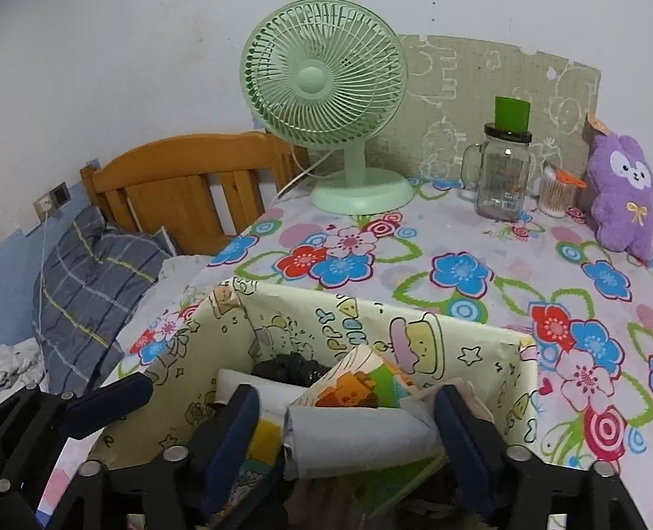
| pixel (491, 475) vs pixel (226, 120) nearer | pixel (491, 475) |
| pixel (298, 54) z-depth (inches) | 12.3 |
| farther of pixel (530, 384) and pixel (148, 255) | pixel (148, 255) |
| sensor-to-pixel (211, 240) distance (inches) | 34.1 |
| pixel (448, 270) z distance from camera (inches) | 13.3 |
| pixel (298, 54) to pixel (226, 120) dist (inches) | 15.6 |
